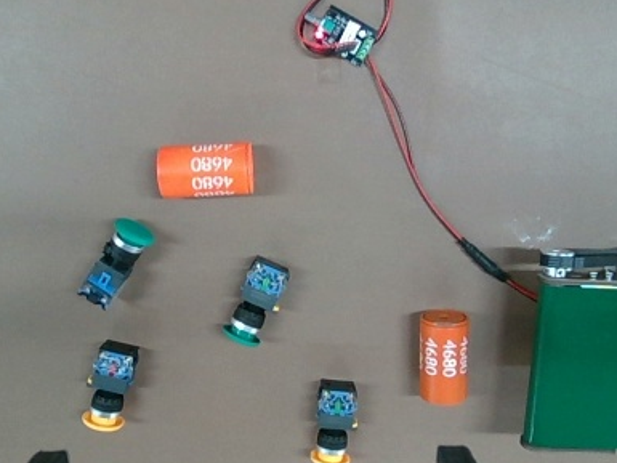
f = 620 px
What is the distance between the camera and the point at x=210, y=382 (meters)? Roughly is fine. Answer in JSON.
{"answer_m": 0.61}
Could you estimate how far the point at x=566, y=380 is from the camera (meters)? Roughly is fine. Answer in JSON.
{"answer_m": 0.55}
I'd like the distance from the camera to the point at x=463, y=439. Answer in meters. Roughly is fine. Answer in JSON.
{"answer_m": 0.63}
